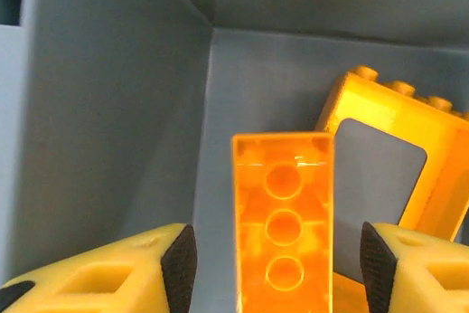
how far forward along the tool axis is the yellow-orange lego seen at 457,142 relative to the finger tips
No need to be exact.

It's 7 centimeters.

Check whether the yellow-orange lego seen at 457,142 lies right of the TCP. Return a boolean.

True

